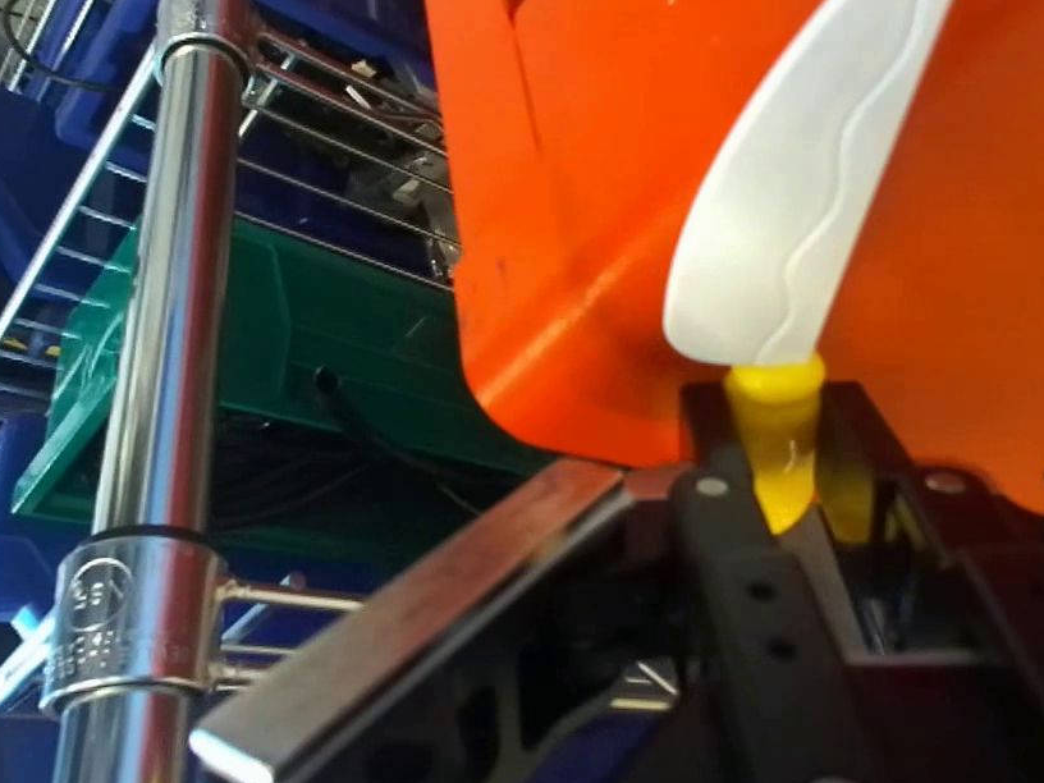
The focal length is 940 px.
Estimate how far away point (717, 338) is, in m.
0.151
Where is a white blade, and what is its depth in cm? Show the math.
Pixel: (816, 169)
Endpoints: (743, 109), (885, 164)
Size in the image = sqrt((885 - 743)**2 + (164 - 109)**2) = 152 px
Actual size ~ 2.2 cm
Distance = focal length * actual size / size in the image = 940 * 2.2 / 152 = 13.6 cm
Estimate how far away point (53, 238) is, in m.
0.379
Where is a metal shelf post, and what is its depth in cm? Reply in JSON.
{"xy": [172, 310], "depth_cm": 25.3}
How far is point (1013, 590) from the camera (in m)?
0.097
